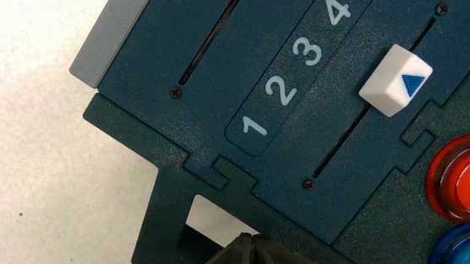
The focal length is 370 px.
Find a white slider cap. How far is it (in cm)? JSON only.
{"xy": [396, 80], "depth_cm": 10.3}
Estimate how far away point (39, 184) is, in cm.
15.2
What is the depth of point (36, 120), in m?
0.147
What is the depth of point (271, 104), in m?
0.116
